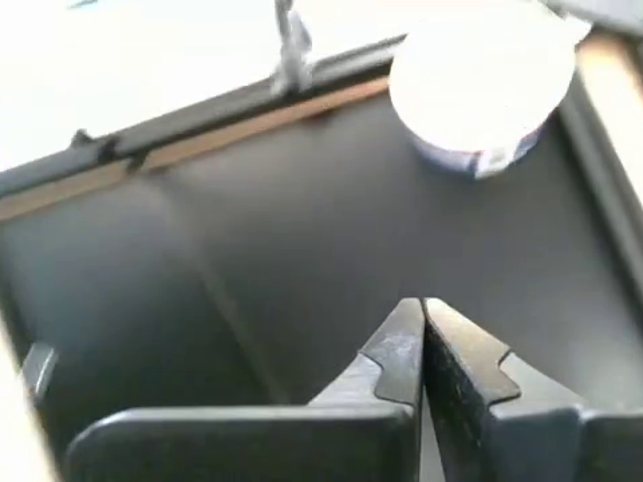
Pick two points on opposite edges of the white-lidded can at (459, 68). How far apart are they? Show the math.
Real size: about 8.6 cm
Edge pixels: (403, 41), (550, 113)
Apparent size = sqrt((550 - 403)^2 + (113 - 41)^2) = 164 px
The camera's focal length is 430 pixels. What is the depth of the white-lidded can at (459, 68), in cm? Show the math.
Depth = focal length * real size / apparent size = 430 * 8.6 / 164 = 22.5 cm
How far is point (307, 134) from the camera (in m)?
0.28
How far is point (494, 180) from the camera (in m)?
0.25
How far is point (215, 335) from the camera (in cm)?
25.4
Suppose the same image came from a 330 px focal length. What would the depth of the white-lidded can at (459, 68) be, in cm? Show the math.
Depth = focal length * real size / apparent size = 330 * 8.6 / 164 = 17.3 cm
